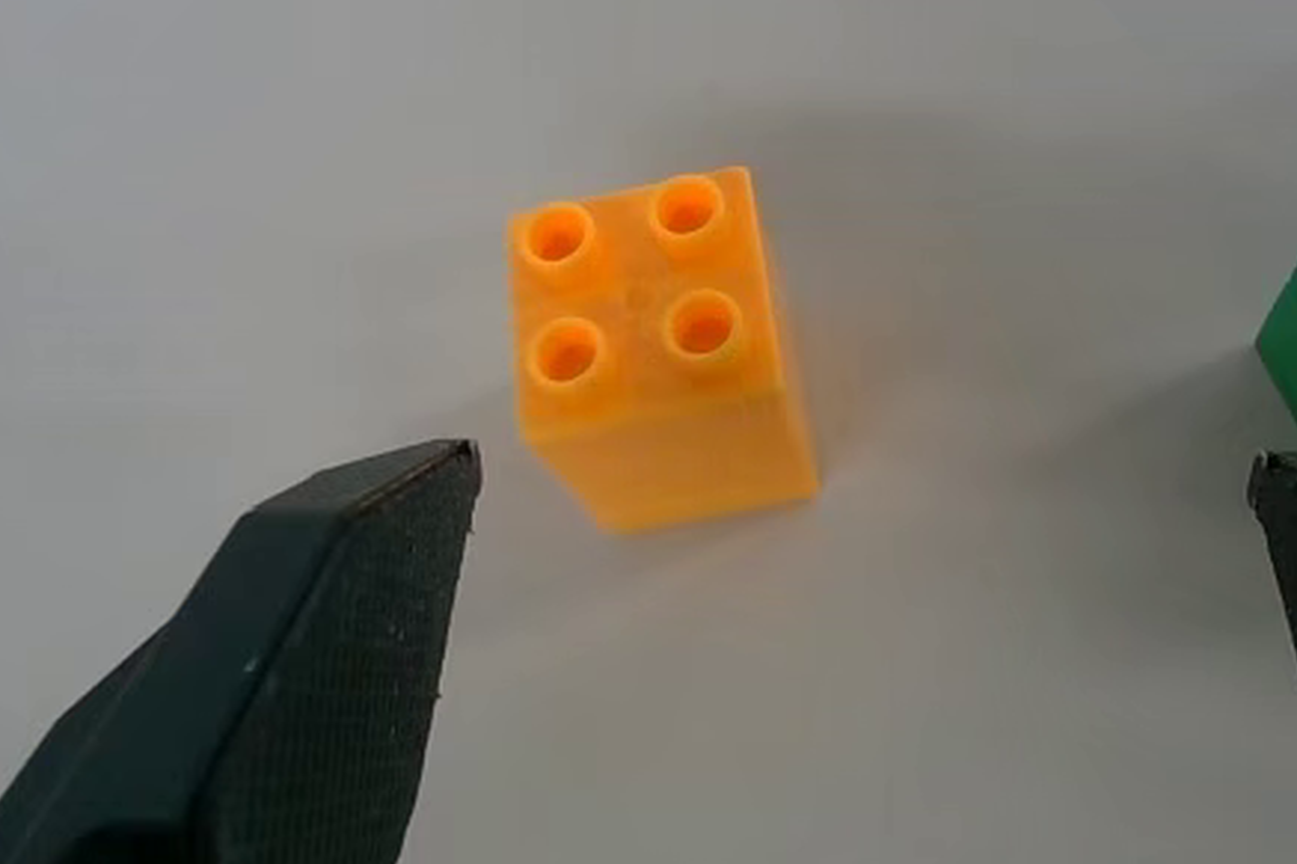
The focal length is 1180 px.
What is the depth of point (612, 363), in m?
0.142
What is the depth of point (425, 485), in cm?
9.1
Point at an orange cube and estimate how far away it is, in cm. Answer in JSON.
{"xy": [657, 381], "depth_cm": 14.1}
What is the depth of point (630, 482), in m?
0.156
